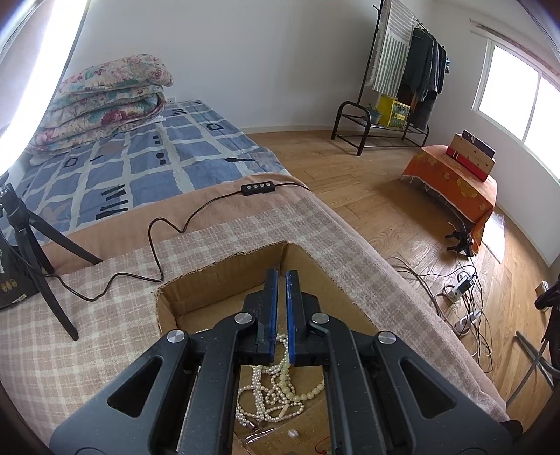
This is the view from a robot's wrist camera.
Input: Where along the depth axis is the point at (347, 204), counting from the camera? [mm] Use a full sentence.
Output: The point at (347, 204) is at a depth of 1059 millimeters.
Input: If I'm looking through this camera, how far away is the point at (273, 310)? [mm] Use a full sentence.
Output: The camera sees the point at (273, 310) at a depth of 83 millimeters.
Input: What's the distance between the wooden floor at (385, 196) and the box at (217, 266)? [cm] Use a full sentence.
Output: A string stretched from the wooden floor at (385, 196) to the box at (217, 266) would measure 120.9 centimeters.
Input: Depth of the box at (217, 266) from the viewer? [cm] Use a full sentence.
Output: Looking through the camera, the box at (217, 266) is about 21.8 centimeters away.
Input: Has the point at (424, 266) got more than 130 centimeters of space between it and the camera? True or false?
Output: false
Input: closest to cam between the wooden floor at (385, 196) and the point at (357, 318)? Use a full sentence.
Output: Of the point at (357, 318) and the wooden floor at (385, 196), the one nearer the lens is the point at (357, 318).
